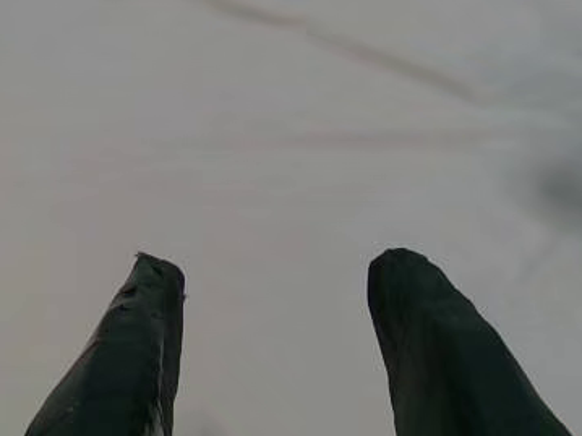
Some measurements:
[request] Tell me how far it is between the surface at x=393, y=75 and the surface at x=276, y=17.
A: 4 centimeters
B: 9 centimeters
C: 6 centimeters
D: 13 centimeters
[reply] B
[request] Distance between the surface at x=57, y=8 and the surface at x=149, y=80 please
A: 20 centimeters
B: 5 centimeters
C: 10 centimeters
D: 41 centimeters
[reply] C
[request] what's the real distance the surface at x=188, y=200 to the surface at x=480, y=349
A: 28 centimeters
B: 19 centimeters
[reply] A
[request] Are the camera and the surface at x=393, y=75 more than 30 centimeters apart?
A: No
B: Yes
[reply] B
[request] For my depth test, please say which of the surface at x=55, y=23 and the surface at x=480, y=349 is the farther object.
A: the surface at x=55, y=23
B: the surface at x=480, y=349
[reply] A
[request] Estimate the distance between the camera and the surface at x=57, y=8.
A: 119 centimeters
B: 43 centimeters
C: 72 centimeters
D: 199 centimeters
[reply] B
[request] which of the surface at x=188, y=200 and the surface at x=276, y=17 does the camera see from farther away
A: the surface at x=188, y=200
B: the surface at x=276, y=17
[reply] B
